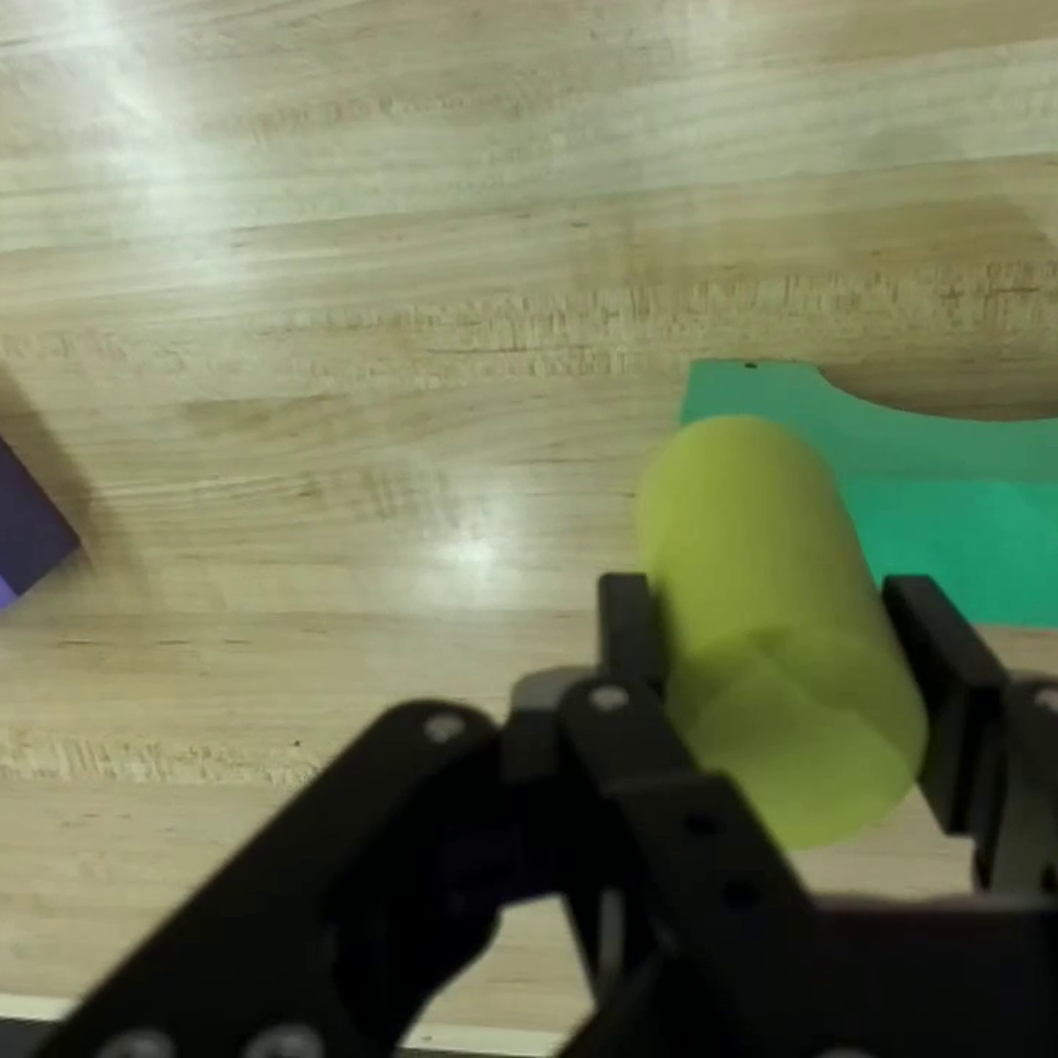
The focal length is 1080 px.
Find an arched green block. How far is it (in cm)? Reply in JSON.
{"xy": [997, 504], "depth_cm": 23.3}
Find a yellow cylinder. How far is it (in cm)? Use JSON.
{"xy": [794, 703], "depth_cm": 13.9}
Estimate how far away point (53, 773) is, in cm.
43.4
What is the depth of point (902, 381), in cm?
30.1
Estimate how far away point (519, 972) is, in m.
0.440
